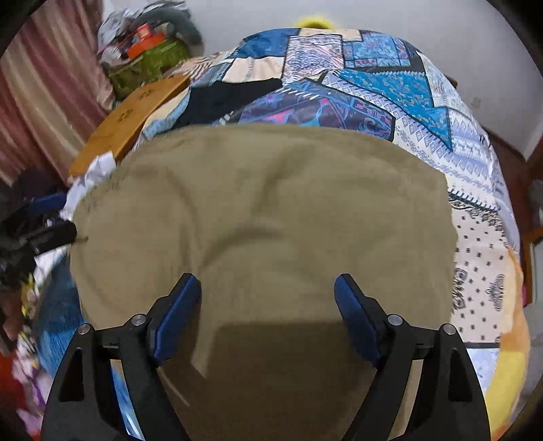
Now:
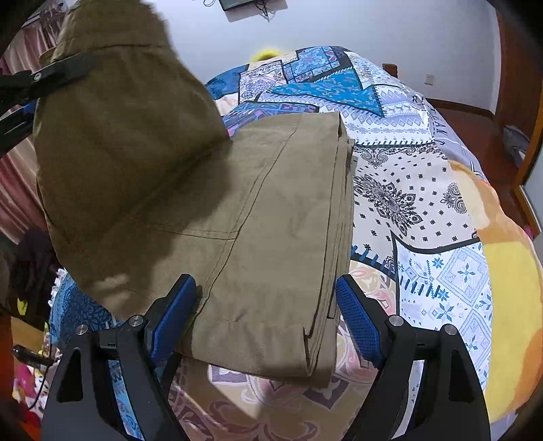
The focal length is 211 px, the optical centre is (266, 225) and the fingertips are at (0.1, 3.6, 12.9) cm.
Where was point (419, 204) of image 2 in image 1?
[468, 287]
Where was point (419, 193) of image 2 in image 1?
[472, 273]
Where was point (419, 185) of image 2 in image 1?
[474, 264]
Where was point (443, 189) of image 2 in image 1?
[492, 278]
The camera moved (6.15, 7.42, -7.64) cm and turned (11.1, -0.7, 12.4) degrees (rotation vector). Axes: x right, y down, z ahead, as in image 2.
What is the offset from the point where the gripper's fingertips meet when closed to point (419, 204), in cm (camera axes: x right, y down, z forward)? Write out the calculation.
In image 1: (468, 287)
Lens distortion: too large to triangulate
Depth by eye: about 21.4 cm
Right of the camera: about 19.6 cm
Down from the camera: about -2.6 cm
From the fingertips = (right, down, depth) - fingertips = (19.6, -2.6, 21.4) - (0.1, 3.6, 12.9) = (19.5, -6.2, 8.5) cm
Between the fingers? no
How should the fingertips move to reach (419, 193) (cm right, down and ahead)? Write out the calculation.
In image 1: (472, 273)
Lens distortion: too large to triangulate
Depth by eye: about 22.1 cm
Right of the camera: about 20.4 cm
Down from the camera: about -4.2 cm
From the fingertips = (right, down, depth) - fingertips = (20.4, -4.2, 22.1) - (0.1, 3.6, 12.9) = (20.3, -7.8, 9.2) cm
Between the fingers? no
